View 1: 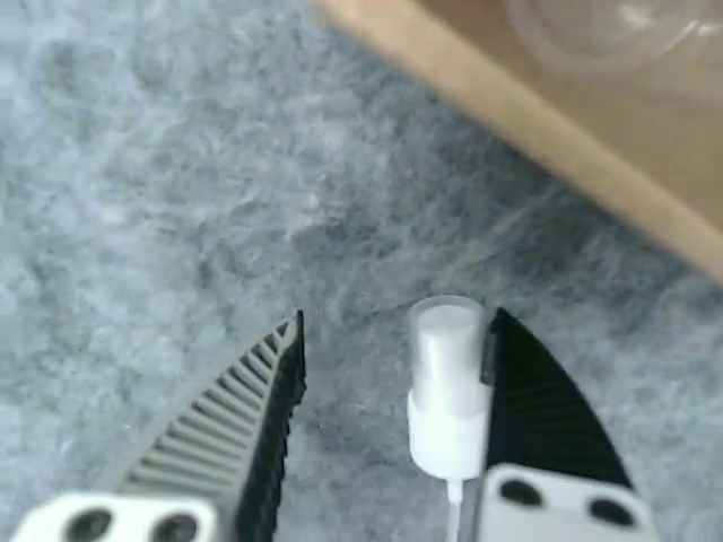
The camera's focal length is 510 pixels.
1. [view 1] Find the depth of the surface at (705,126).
about 0.105 m
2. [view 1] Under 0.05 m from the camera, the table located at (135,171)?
no
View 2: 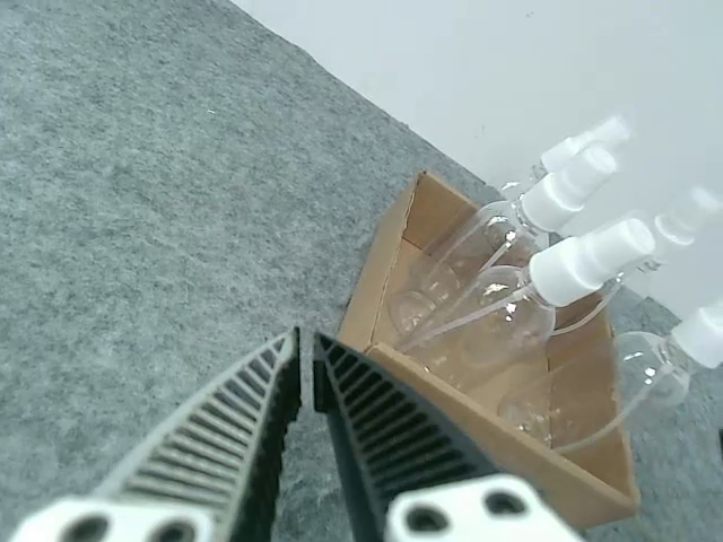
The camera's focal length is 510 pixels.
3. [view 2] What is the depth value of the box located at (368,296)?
about 0.252 m
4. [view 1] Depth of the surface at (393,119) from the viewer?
about 0.109 m
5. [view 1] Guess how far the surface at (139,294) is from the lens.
about 0.131 m
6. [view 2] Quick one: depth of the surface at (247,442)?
about 0.092 m
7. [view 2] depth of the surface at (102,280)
about 0.208 m
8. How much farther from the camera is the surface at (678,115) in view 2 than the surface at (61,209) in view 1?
0.275 m
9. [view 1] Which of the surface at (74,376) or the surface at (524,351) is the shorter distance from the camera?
the surface at (524,351)
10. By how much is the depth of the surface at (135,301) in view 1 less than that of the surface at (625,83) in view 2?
0.260 m
